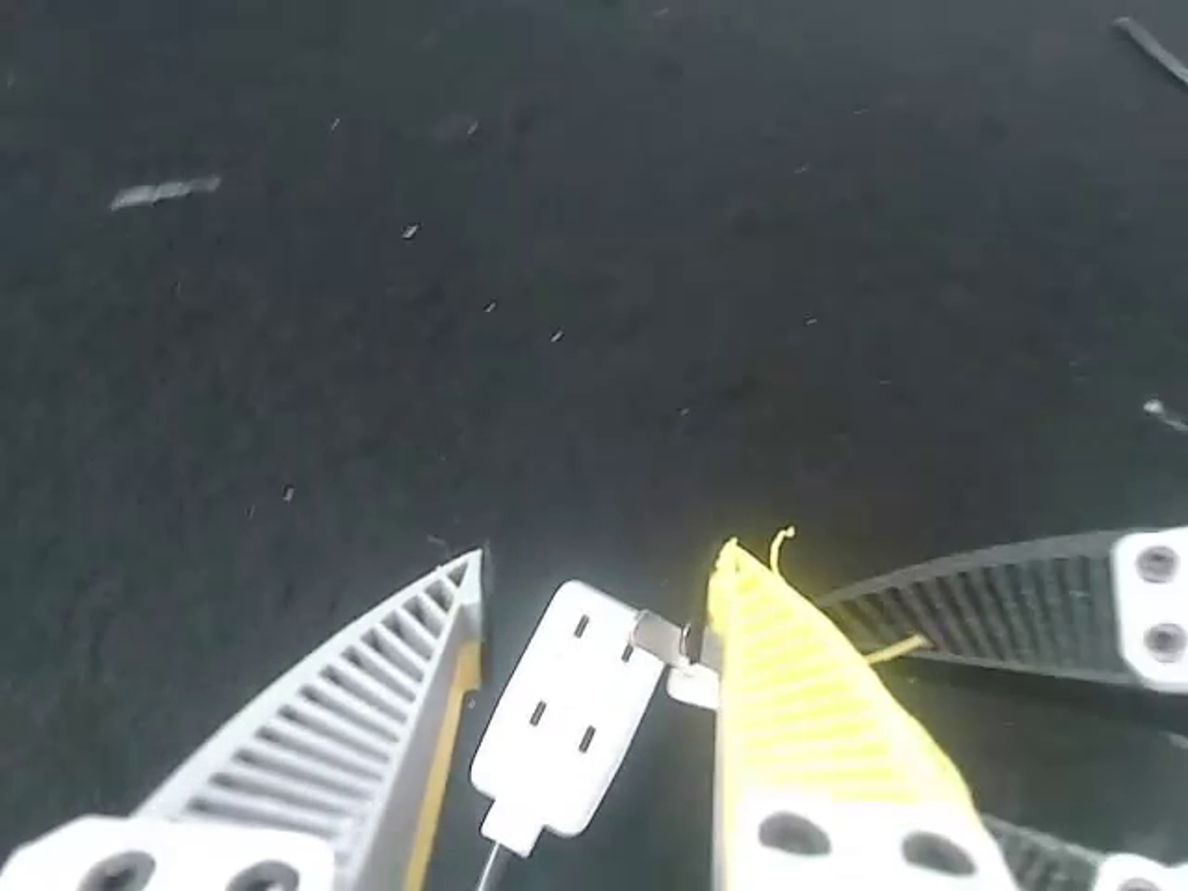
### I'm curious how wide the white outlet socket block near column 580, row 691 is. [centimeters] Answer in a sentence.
To fit around the white outlet socket block near column 580, row 691, the fingers should spread 2.9 centimeters.

